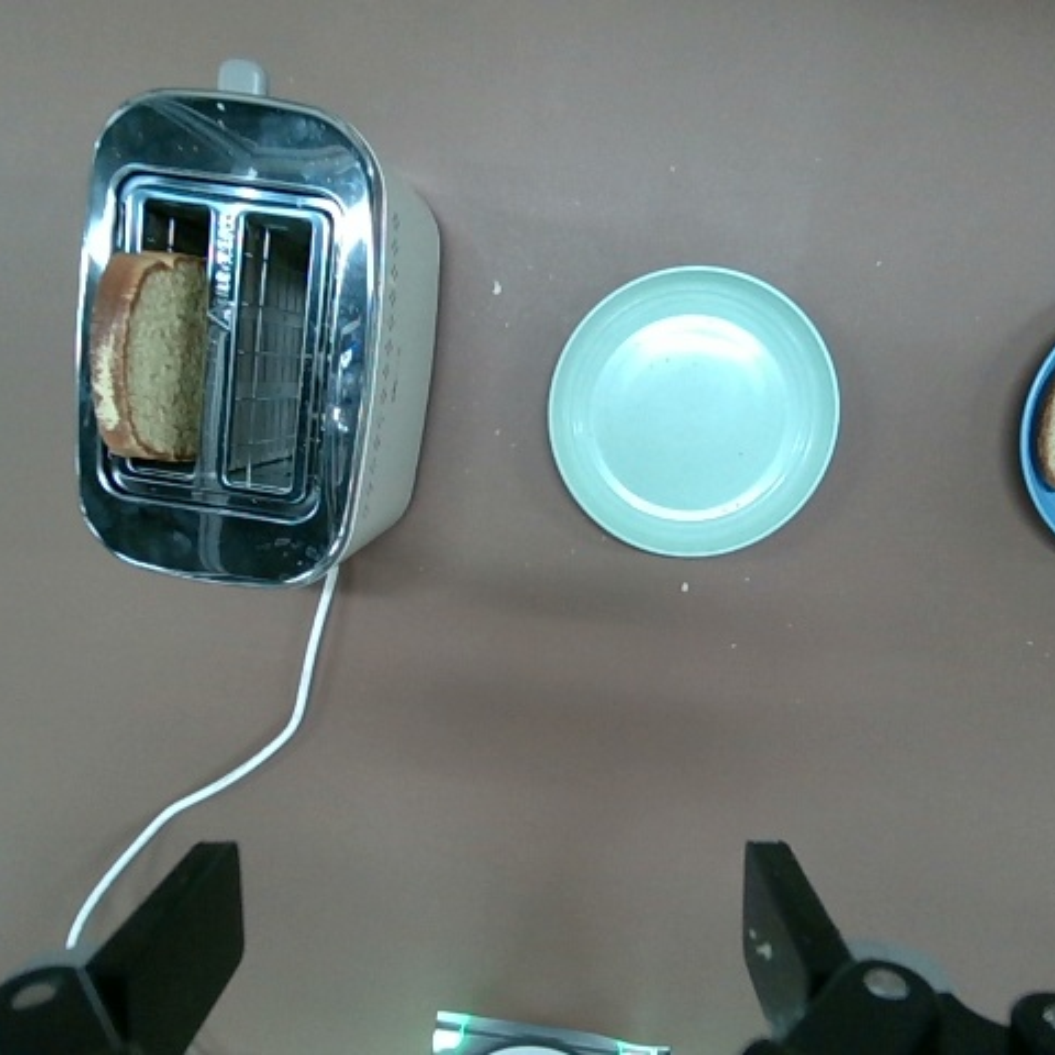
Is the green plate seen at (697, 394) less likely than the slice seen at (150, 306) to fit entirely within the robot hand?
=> Yes
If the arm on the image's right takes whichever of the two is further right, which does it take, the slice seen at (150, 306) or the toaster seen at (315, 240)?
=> The toaster
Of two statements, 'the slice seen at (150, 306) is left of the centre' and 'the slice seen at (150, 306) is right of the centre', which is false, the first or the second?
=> The second
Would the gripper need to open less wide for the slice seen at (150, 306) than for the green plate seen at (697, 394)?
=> Yes
